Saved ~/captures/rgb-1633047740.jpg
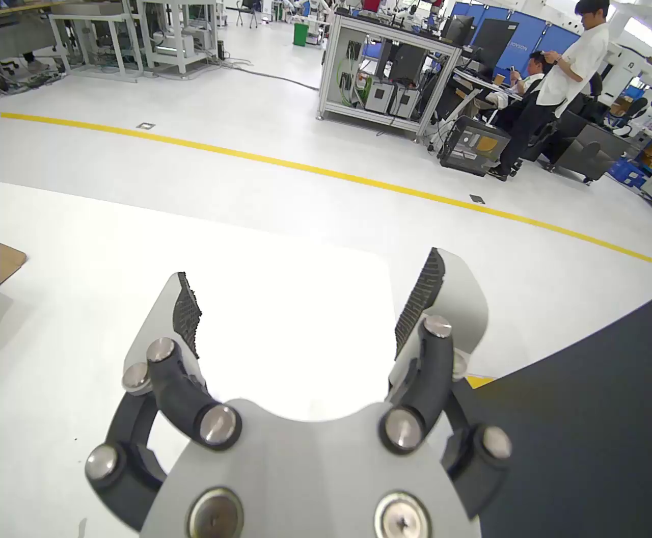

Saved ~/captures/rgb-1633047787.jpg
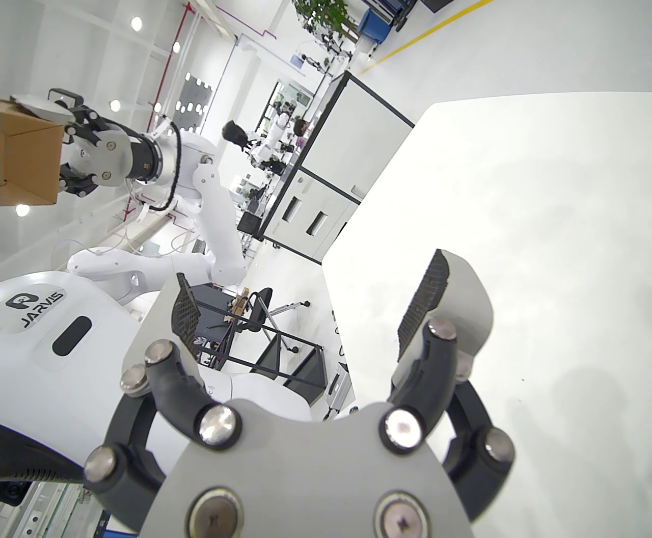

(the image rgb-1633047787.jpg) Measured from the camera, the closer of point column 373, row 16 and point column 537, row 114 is point column 537, row 114.
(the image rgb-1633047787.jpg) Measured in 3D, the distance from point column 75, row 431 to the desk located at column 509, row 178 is sixty-nine centimetres.
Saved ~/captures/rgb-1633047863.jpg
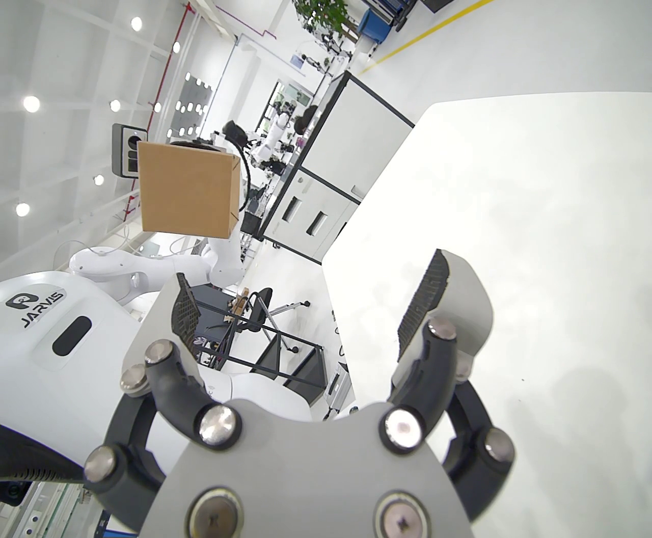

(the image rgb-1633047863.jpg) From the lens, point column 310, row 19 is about three hundred eighty-one centimetres away.
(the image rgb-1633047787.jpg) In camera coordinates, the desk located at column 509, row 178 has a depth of thirty-six centimetres.
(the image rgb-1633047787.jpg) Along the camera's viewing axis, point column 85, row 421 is twenty-nine centimetres out.
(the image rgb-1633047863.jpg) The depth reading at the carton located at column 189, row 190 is twenty-two centimetres.
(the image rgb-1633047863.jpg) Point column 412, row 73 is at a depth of two hundred twenty-two centimetres.
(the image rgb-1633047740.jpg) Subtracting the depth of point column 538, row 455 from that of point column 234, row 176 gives one hundred twenty-four centimetres.
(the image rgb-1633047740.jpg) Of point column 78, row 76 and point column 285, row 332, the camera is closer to point column 285, row 332.
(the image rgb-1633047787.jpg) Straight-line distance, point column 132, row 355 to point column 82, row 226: seven hundred forty-two centimetres.
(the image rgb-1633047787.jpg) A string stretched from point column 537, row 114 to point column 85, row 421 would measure seventy-eight centimetres.
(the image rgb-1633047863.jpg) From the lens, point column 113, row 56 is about four hundred thirty-nine centimetres away.
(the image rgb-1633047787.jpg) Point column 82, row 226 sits five hundred thirty-six centimetres from the camera.
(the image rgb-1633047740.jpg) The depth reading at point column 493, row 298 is one hundred thirty-six centimetres.
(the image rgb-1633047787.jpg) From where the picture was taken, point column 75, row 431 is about twenty-eight centimetres away.
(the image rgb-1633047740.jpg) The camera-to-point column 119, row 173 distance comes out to one hundred fifty-nine centimetres.
